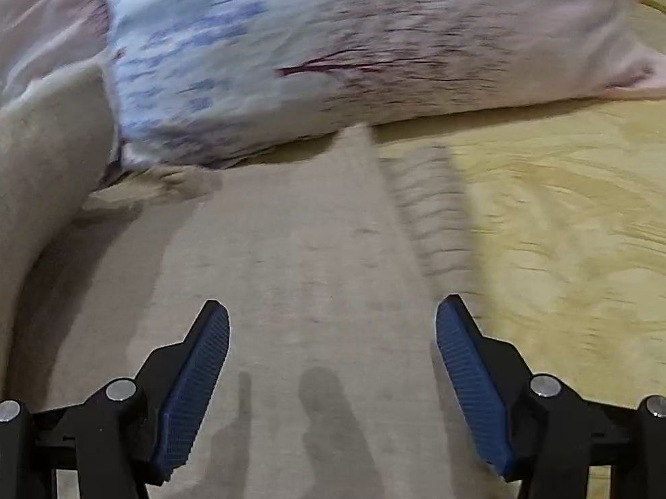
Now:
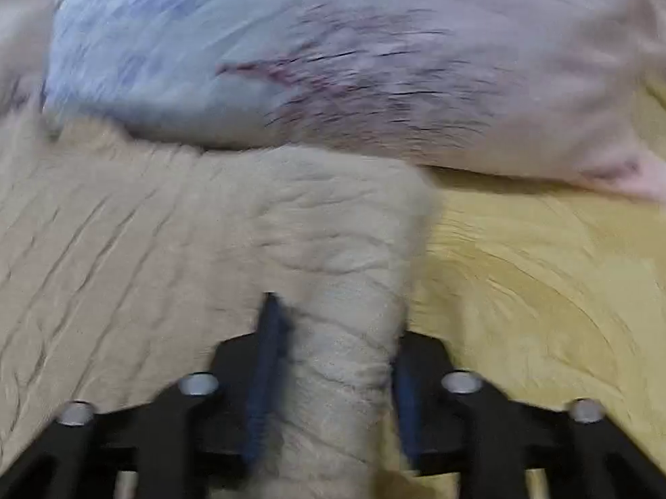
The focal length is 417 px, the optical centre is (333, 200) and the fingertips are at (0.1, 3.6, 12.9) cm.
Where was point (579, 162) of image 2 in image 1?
[598, 76]
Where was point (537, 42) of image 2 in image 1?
out of view
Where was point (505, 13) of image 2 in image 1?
out of view
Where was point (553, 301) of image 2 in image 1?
[604, 190]
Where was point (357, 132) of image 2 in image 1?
[406, 97]
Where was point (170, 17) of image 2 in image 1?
[225, 44]
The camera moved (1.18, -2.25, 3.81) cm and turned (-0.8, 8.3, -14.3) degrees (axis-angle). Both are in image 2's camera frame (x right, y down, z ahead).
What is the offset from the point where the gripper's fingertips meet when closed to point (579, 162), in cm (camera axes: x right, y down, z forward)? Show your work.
Match in image 1: (598, 76)
Lens distortion: too large to triangulate
Depth by eye ~ 21.7 cm
Right of the camera ~ 14.7 cm
Down from the camera ~ -2.3 cm
Offset = (right, down, depth) - fingertips = (14.7, -2.3, 21.7) - (0.1, 3.6, 12.9) = (14.6, -5.9, 8.8) cm
Between the fingers? no
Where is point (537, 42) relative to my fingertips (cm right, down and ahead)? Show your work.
Match in image 1: out of view, so can't triangulate
Depth by eye ~ 17.6 cm
Right of the camera ~ 10.0 cm
Down from the camera ~ -7.7 cm
Offset = (right, down, depth) - fingertips = (10.0, -7.7, 17.6) - (0.1, 3.6, 12.9) = (9.9, -11.3, 4.7) cm
Between the fingers? no
